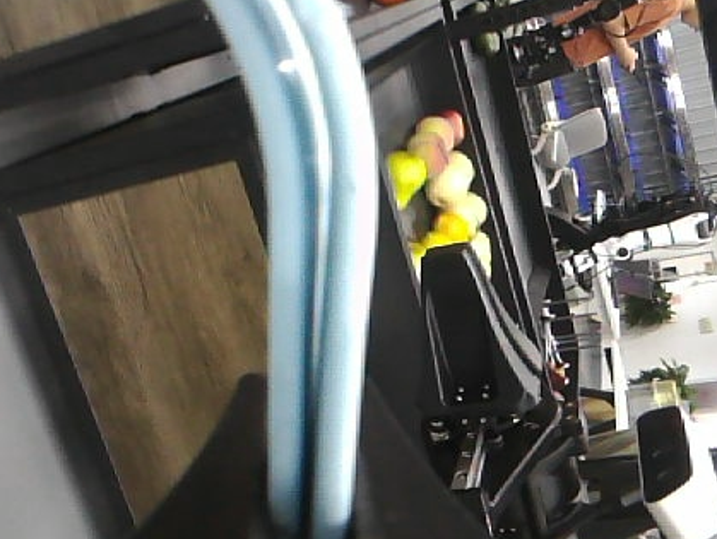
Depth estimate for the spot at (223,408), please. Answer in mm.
It's 1318 mm away.
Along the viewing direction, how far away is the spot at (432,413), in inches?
Close to 14.8 in.
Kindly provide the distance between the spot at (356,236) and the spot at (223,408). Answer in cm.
Somewhere around 127.0 cm.
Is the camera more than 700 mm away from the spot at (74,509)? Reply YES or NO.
YES
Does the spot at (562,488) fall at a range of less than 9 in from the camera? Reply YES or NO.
NO
